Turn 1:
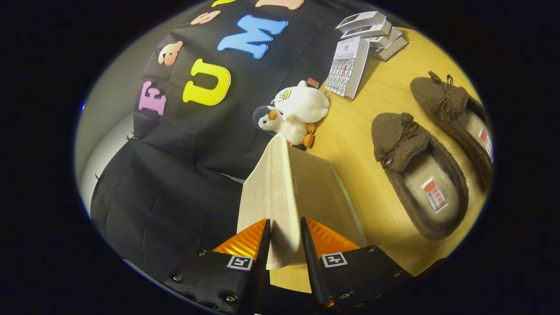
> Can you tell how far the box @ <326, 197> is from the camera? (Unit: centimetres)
23.3 cm
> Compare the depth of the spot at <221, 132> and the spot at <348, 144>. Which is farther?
the spot at <221, 132>
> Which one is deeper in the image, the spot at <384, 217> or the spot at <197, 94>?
the spot at <197, 94>
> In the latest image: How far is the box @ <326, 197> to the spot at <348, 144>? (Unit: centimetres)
18.3 cm
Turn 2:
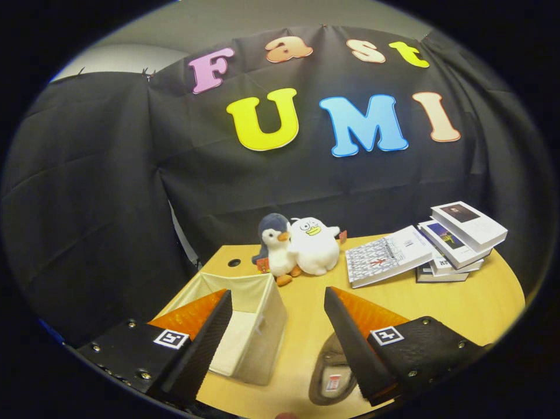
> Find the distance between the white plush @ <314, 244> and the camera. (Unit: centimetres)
50.5 cm
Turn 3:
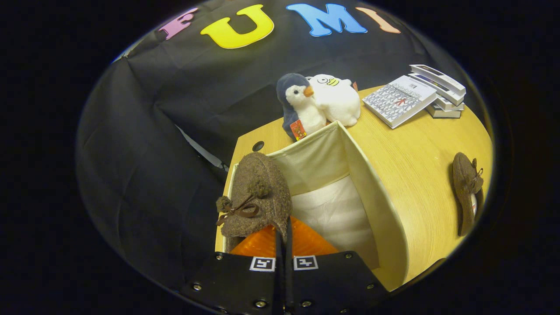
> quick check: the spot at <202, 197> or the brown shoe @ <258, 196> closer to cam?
the brown shoe @ <258, 196>
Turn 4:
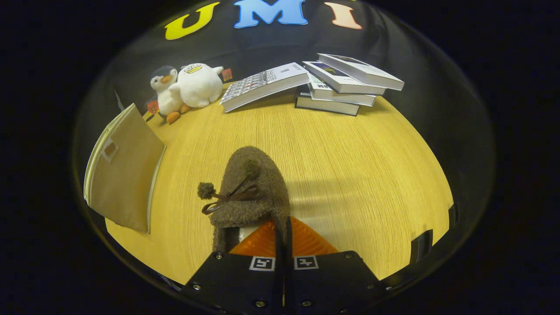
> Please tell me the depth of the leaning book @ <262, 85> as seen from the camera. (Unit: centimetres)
29.6 cm
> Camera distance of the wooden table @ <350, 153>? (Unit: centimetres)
24.9 cm
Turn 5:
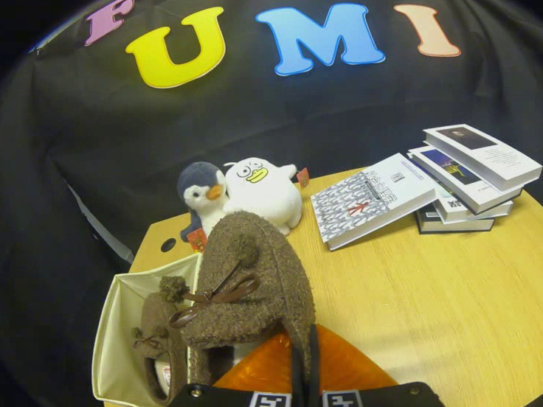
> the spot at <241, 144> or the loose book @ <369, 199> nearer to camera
the loose book @ <369, 199>
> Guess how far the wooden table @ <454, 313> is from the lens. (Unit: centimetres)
24.4 cm
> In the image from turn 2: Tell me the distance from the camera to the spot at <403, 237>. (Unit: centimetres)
47.6 cm
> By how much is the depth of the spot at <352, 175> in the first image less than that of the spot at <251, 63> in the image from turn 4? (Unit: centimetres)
15.1 cm
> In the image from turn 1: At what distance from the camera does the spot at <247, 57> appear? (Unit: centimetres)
49.7 cm
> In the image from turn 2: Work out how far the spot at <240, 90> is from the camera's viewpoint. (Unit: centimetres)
62.2 cm
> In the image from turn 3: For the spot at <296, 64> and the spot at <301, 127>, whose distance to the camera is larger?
the spot at <296, 64>
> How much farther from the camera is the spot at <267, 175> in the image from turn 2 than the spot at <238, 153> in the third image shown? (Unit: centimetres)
17.1 cm
